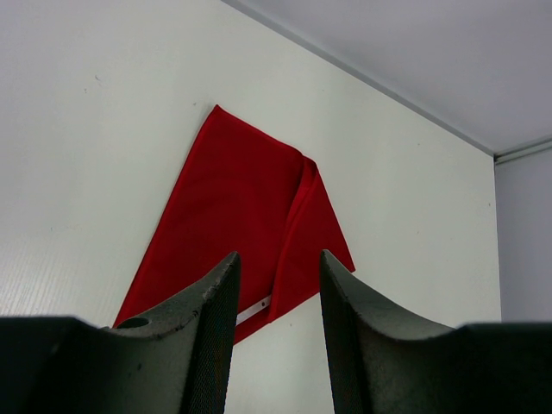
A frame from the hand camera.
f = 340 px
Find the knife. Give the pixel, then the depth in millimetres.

I don't see the knife anywhere in the frame.

Is it pixel (442, 121) or pixel (304, 386) that's closer to the camera?

Pixel (304, 386).

How far apart are pixel (32, 225) and pixel (65, 395) in real space, point to point? Answer in millimetres.

About 429 millimetres.

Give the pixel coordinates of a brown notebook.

I can't see the brown notebook here.

Point to the napkin, then give the depth in millimetres.

(241, 207), 499 millimetres

